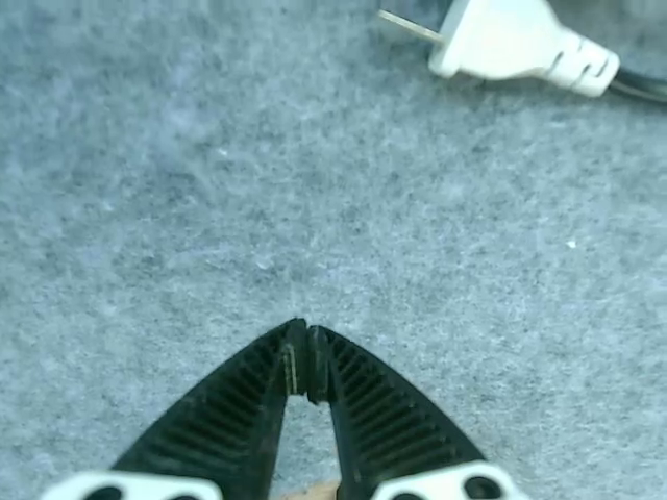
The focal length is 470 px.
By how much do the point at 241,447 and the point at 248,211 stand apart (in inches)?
2.37

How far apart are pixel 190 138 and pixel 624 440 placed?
167 mm

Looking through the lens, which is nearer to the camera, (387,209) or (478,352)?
(387,209)

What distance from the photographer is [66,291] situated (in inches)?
5.35

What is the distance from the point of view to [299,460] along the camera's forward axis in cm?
16.5

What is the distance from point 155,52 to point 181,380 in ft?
0.319

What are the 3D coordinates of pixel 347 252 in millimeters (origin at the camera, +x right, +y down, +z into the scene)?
(1, 0, 129)

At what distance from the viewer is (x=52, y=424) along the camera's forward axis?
0.160 metres

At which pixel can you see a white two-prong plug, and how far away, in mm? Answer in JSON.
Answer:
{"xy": [510, 42], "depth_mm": 95}

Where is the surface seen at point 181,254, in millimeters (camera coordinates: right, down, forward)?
(-45, 1, 130)

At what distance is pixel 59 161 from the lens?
0.118 meters

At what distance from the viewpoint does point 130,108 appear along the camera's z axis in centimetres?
11.2

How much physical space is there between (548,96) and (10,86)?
12.6 centimetres

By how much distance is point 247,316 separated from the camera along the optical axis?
0.139 meters

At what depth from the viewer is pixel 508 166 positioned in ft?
0.385

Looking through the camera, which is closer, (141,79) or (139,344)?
(141,79)

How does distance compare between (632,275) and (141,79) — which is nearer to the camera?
(141,79)

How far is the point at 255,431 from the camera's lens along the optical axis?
8.9 cm
